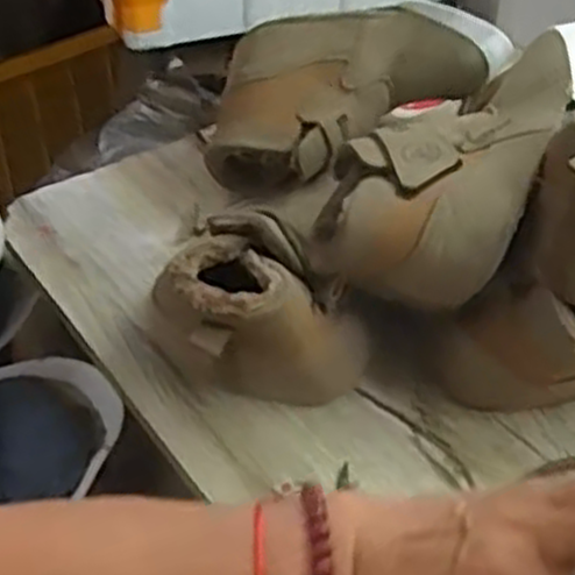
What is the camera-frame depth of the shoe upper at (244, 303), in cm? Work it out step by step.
Opposite edges: (169, 257), (346, 394)
Real size parallel to the image plane ≈ 15.1 cm
Size in pixels = √((346 − 169)² + (394 − 257)²) = 224 px
Focal length ≈ 930 px
Depth = focal length × real size ÷ size in pixels = 930 × 15.1 ÷ 224 = 62.7 cm
